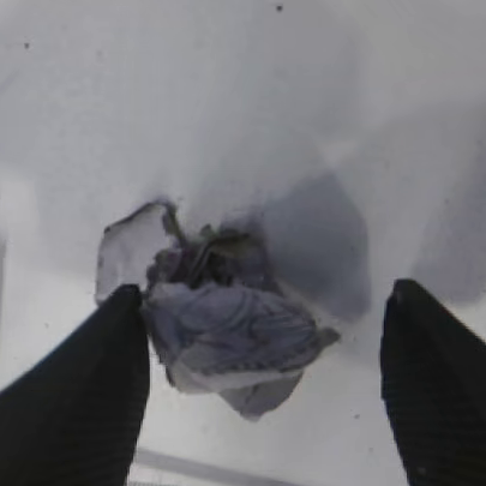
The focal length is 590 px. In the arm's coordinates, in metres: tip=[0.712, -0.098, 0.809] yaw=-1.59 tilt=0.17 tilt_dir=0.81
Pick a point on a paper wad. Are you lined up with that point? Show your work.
Paper wad: at (223, 323)
Going straight down, the gripper lands at: (260, 299)
Error right in the picture ~ -0.005 m
Error up in the picture ~ 0.004 m
Picture right, in the arm's axes = (cos(yaw), sin(yaw)) = (cos(-1.59), sin(-1.59)) = (-0.019, -1.000)
Picture up, in the arm's axes = (-sin(yaw), cos(yaw)) = (1.000, -0.019)
Move = error right * picture right + error up * picture up = -0.005 * (-0.019, -1.000) + 0.004 * (1.000, -0.019) = (0.004, 0.005) m
Target = tip + move = (0.712, -0.098) + (0.004, 0.005) = (0.716, -0.093) m
Distance to move = sqrt(0.004**2 + 0.005**2) = 0.006 m
Lined up (within 0.02 m)? 0.006 < 0.02, so yes
